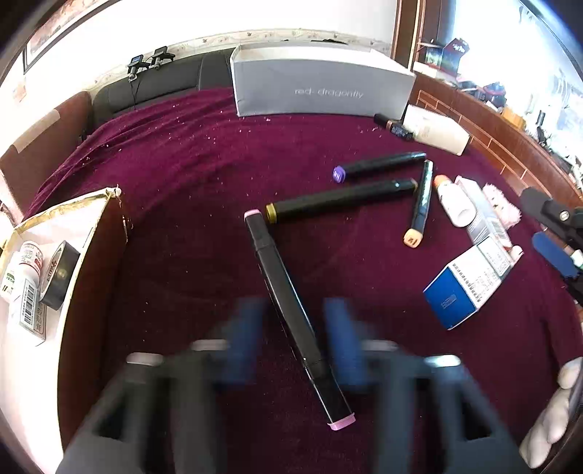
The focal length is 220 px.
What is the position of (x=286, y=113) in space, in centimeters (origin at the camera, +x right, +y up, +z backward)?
(-1.0, 20.9, -30.5)

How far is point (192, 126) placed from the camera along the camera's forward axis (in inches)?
11.07

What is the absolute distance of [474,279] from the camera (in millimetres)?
100

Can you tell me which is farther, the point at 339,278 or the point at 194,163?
the point at 194,163

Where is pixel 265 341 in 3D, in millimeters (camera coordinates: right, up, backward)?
(-15, -51, -114)

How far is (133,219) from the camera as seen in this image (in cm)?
16.6

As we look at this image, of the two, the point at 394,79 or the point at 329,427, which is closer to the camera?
the point at 329,427

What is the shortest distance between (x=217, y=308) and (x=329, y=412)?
3.36 inches

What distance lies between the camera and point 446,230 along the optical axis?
169 millimetres

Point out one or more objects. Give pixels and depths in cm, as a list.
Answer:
- pink-capped marker [292,314]: 11.3 cm
- gold-capped marker [339,201]: 16.9 cm
- maroon cloth [190,190]: 18.9 cm

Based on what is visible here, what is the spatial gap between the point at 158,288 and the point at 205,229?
0.188 feet

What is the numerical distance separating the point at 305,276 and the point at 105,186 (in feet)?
0.88

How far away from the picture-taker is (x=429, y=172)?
20.3cm

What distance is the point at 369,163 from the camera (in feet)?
0.67

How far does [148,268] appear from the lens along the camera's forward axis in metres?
0.14

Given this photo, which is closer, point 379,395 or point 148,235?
point 379,395

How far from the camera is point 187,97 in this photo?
0.40 m

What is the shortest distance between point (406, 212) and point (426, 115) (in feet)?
0.76
